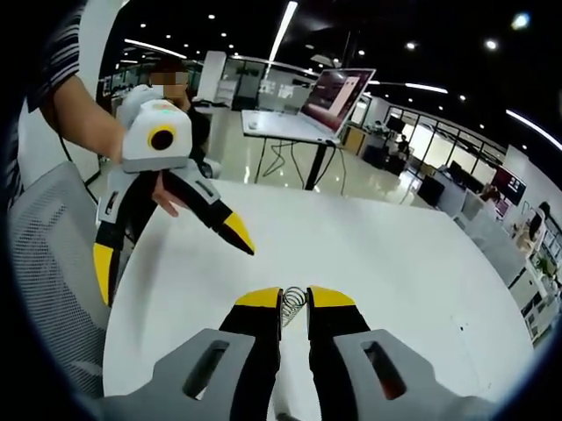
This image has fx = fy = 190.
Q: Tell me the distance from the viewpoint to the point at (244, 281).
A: 0.242 metres
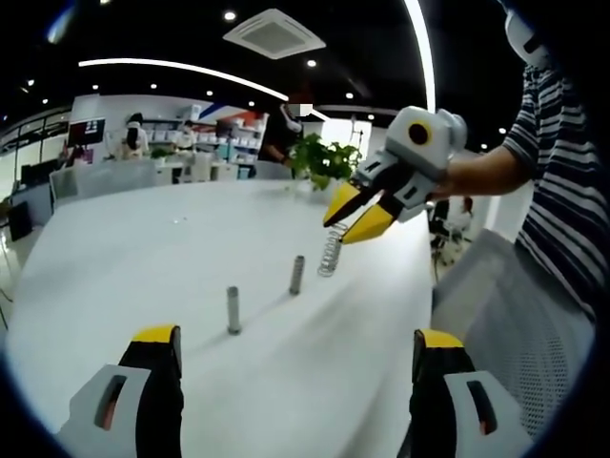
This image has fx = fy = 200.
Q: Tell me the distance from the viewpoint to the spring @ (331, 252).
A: 0.182 metres
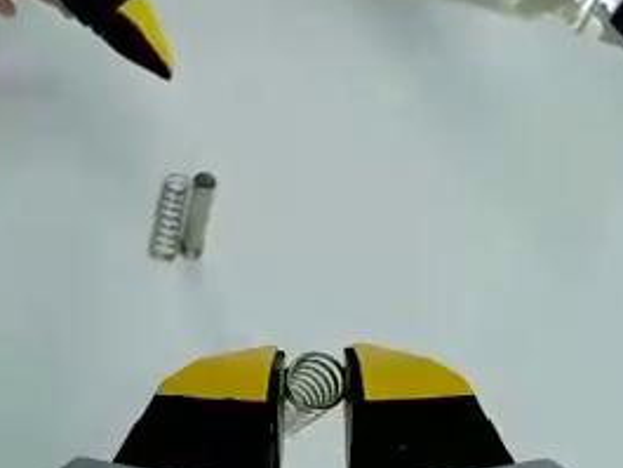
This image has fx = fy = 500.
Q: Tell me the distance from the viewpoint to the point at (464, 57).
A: 0.518 metres
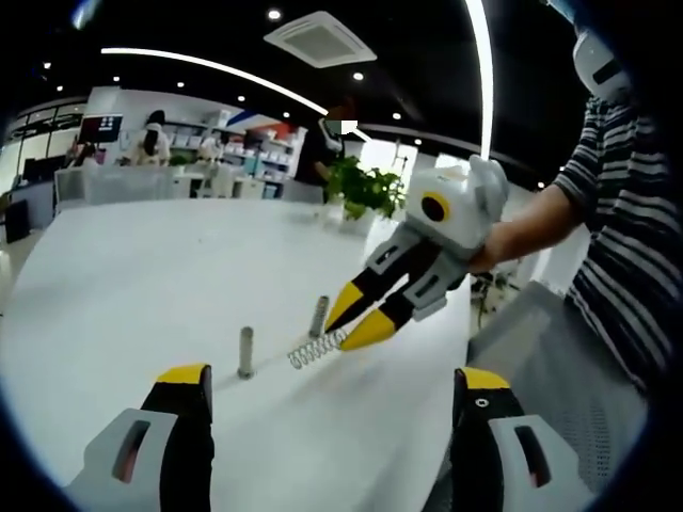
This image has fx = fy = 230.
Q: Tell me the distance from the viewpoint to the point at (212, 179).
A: 2.328 metres
